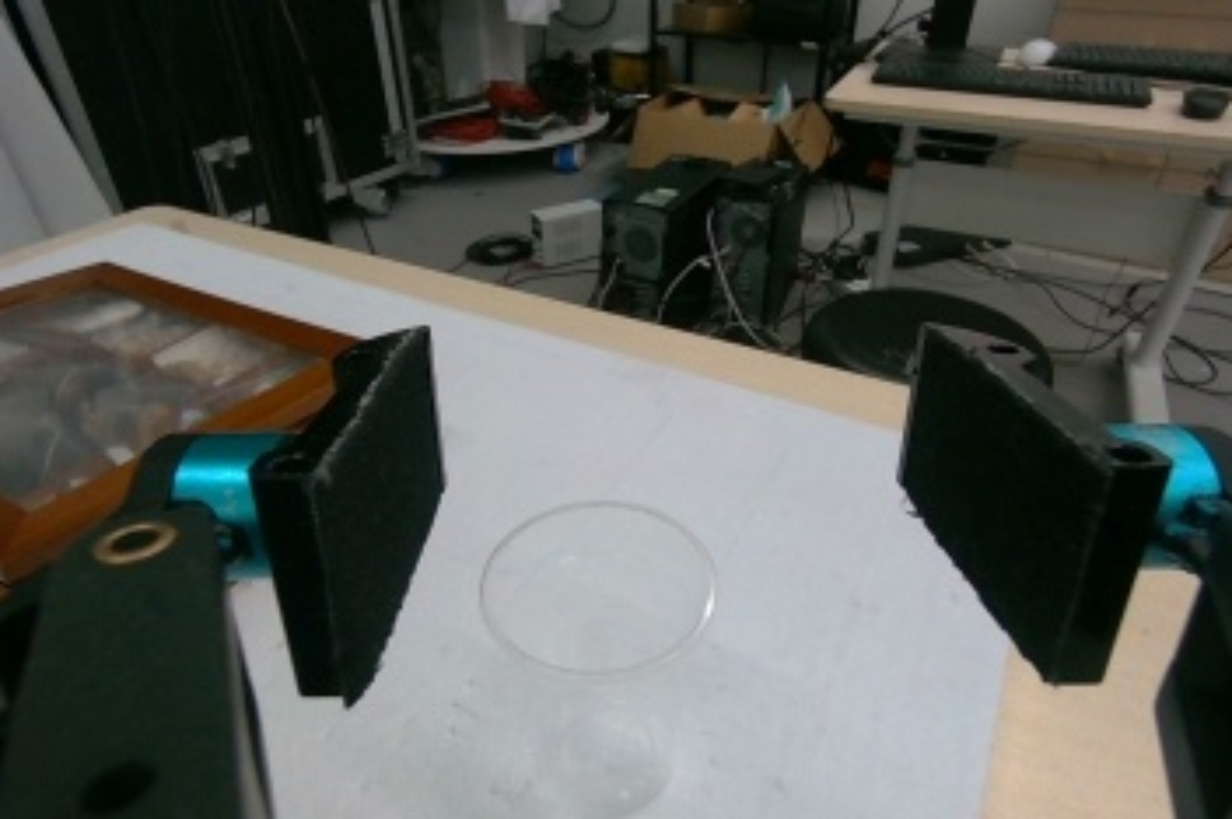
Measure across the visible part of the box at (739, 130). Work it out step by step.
Real span ~ 67.0 cm
Edge pixels: (639, 129), (831, 132)
Apparent span = sqrt((831 - 639)**2 + (132 - 129)**2) = 192 px
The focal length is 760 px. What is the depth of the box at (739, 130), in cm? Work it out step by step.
Depth = focal length * real span / apparent span = 760 * 67.0 / 192 = 265.2 cm
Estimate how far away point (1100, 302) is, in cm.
203.4
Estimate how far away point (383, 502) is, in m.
0.089
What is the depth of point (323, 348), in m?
0.412
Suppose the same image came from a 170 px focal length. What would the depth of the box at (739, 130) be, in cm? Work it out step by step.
Depth = focal length * real span / apparent span = 170 * 67.0 / 192 = 59.3 cm
